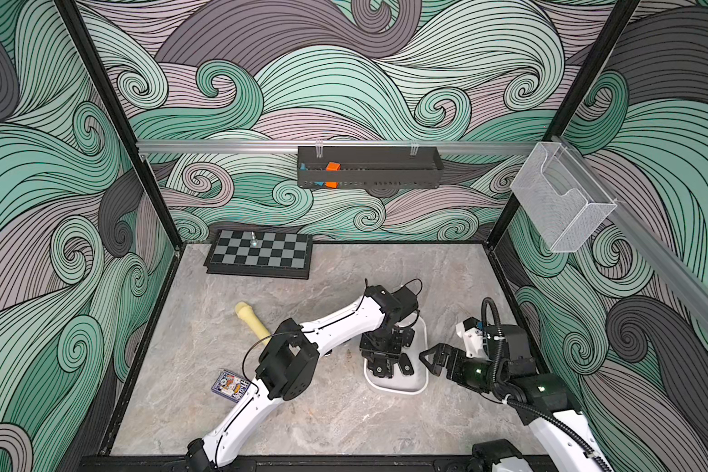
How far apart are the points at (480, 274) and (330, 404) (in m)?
0.694
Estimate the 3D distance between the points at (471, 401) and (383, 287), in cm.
42.4
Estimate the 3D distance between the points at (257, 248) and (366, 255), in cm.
39.5
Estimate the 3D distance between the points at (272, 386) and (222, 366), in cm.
37.8
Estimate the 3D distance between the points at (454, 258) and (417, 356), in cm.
43.7
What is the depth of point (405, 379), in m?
0.912
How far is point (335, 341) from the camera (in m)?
0.614
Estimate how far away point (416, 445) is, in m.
0.799
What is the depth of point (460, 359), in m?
0.669
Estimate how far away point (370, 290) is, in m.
0.704
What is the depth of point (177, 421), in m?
0.836
